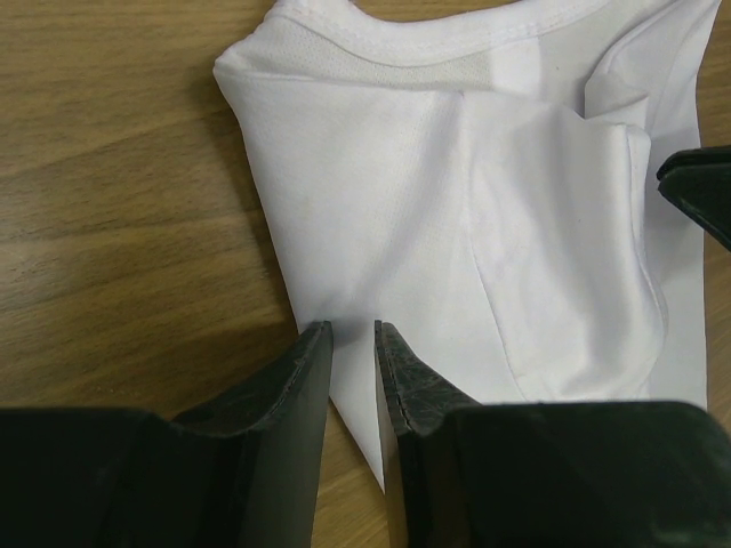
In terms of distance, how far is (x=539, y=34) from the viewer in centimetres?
18.2

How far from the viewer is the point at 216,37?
12.2 cm

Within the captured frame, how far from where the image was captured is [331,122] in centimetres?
13.6

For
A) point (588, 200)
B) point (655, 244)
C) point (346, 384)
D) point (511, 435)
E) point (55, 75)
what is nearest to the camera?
point (511, 435)

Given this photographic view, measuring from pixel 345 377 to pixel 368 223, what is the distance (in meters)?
0.054

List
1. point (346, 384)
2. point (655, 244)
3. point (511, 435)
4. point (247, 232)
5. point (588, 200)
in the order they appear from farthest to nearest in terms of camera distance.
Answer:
point (655, 244), point (588, 200), point (346, 384), point (247, 232), point (511, 435)

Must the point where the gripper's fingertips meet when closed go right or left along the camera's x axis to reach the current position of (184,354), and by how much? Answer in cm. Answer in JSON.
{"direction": "left", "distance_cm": 4.8}

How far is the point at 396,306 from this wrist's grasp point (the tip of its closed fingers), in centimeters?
2.1

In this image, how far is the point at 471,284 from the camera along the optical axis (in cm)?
17.5

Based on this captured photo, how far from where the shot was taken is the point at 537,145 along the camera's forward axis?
18.2cm

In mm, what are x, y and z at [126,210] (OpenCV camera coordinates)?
(-64, -19, 118)

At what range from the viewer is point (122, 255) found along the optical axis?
0.119m

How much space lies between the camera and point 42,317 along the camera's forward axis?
11.2cm

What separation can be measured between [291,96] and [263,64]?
1.2 centimetres

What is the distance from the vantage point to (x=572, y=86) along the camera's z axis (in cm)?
19.6

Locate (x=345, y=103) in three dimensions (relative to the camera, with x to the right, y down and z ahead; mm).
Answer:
(-7, -55, 138)

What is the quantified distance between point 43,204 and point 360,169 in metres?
0.087

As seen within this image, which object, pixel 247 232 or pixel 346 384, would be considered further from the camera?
pixel 346 384

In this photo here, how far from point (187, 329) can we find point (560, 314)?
15.7 cm

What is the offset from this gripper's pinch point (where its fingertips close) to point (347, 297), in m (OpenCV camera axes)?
(-0.001, -0.011, 0.001)

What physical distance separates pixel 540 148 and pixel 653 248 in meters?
0.110

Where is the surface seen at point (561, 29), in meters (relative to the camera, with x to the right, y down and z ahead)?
(0.082, -0.107, 0.188)

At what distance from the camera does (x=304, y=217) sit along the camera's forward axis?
137 millimetres

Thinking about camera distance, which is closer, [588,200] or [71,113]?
[71,113]

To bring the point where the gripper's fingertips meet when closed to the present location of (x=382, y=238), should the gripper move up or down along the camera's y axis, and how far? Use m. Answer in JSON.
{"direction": "up", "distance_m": 0.031}
